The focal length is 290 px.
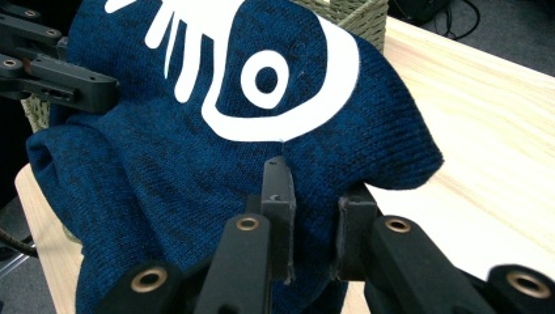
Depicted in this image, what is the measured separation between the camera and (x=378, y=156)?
78 millimetres

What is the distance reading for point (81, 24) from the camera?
164 millimetres

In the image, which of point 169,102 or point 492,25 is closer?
point 169,102

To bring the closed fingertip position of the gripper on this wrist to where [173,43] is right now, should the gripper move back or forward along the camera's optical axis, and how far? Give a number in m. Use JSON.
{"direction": "forward", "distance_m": 0.032}

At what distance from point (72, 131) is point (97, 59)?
1.75 inches

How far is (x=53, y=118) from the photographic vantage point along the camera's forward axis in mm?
176

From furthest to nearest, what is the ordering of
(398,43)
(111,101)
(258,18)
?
1. (398,43)
2. (111,101)
3. (258,18)

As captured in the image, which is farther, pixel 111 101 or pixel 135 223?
pixel 111 101

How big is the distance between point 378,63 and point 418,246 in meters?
0.05

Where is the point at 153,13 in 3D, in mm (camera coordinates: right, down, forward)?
(-65, -75, 148)

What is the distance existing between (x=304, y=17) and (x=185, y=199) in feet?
0.25

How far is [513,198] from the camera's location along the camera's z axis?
279 mm

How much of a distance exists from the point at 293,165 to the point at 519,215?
11.58 inches

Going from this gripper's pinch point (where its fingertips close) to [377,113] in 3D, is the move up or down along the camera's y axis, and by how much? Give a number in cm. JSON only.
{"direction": "up", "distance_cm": 1.8}

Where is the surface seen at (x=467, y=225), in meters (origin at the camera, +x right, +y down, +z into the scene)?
(0.186, 0.067, 0.276)

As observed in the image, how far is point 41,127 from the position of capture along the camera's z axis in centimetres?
32.5

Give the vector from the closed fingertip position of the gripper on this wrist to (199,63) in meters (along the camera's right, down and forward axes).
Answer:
(-0.045, -0.050, 0.020)

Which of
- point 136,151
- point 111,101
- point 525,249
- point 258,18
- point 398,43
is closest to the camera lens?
point 258,18

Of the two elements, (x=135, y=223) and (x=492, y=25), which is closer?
(x=135, y=223)

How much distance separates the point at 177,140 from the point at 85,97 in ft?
0.23

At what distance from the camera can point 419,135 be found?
78mm

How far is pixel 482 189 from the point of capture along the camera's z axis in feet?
0.95

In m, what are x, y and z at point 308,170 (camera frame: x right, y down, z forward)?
(0.009, 0.004, 0.085)

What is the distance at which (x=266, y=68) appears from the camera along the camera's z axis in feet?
0.33

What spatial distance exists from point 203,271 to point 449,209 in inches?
11.65

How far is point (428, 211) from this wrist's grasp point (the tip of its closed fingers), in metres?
0.23

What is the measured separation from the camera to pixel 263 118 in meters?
0.10
